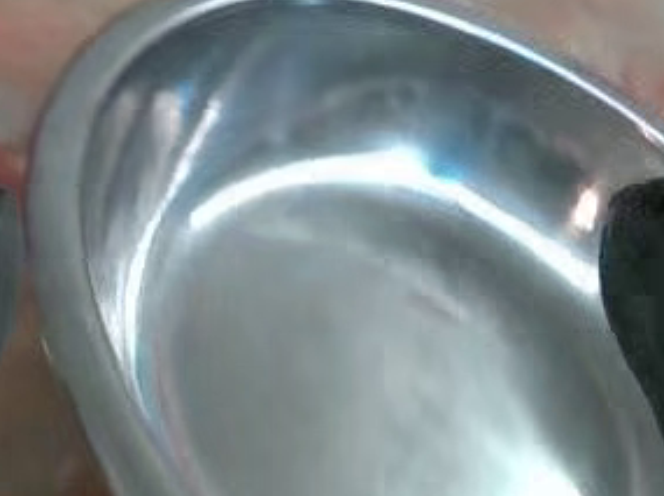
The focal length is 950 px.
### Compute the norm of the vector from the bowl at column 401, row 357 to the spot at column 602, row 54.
7.9 inches.

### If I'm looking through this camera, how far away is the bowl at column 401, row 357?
7.9 inches.

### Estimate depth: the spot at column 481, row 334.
8.4 inches.

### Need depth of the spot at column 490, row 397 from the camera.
8.1 inches.

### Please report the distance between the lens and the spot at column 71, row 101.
5.9 inches.

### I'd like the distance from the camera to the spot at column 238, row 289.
7.4 inches.

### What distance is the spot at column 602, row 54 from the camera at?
14.0 inches.

